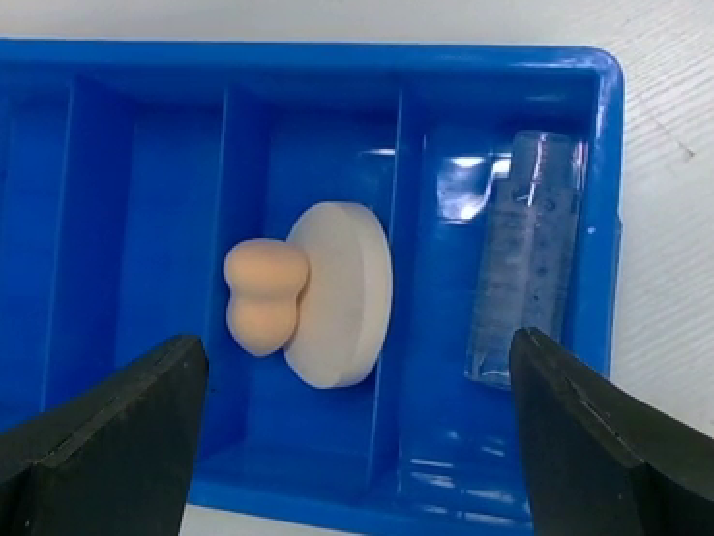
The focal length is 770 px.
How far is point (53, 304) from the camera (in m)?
0.37
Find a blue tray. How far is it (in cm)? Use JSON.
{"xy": [62, 188], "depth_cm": 37.1}
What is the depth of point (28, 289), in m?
0.44
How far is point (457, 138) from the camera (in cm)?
38.4
